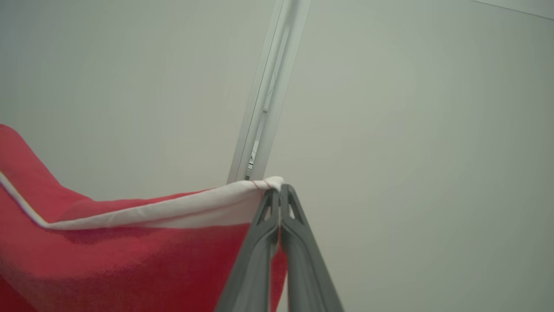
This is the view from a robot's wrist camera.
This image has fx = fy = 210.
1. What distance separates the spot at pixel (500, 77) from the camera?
38.5 centimetres
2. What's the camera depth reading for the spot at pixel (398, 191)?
42.6 centimetres
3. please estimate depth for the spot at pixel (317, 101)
45.5 centimetres
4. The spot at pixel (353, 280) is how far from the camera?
43.7 centimetres
